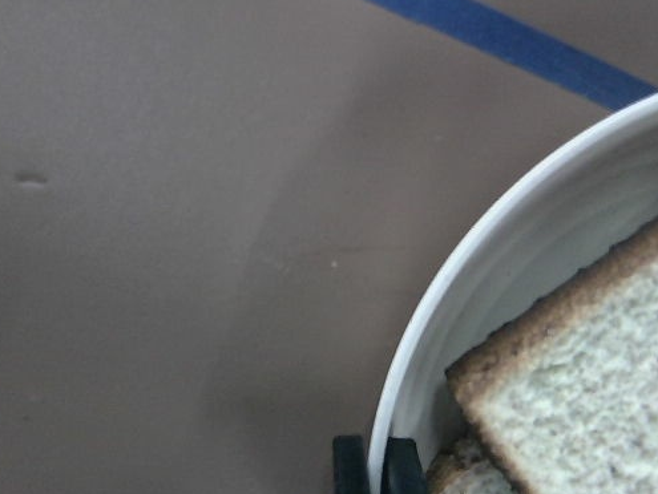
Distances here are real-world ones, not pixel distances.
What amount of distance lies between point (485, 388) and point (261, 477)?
0.065m

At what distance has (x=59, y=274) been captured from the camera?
149 mm

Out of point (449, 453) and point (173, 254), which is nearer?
point (173, 254)

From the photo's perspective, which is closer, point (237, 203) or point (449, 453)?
point (237, 203)

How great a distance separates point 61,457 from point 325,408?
70 mm

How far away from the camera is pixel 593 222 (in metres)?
0.168

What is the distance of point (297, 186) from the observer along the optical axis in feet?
0.501

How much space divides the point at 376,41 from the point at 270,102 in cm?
2.9

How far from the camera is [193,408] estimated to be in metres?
0.161

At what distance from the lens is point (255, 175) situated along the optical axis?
0.151m

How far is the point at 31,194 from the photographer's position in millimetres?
145

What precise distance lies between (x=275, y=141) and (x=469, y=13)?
0.056 m

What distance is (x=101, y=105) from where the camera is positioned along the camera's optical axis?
5.62 inches

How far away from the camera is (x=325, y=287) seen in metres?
0.159

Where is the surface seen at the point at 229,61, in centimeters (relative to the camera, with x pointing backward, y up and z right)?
(-14.5, 4.3, -2.3)

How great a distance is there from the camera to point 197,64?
14.4cm

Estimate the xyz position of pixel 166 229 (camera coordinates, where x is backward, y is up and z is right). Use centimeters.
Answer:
(-15.1, 0.4, -4.0)

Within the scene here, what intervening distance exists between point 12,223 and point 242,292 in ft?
0.186

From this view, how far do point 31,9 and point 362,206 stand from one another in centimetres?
8.8

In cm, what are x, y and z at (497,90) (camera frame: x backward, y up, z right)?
(-15.5, 3.9, 4.2)
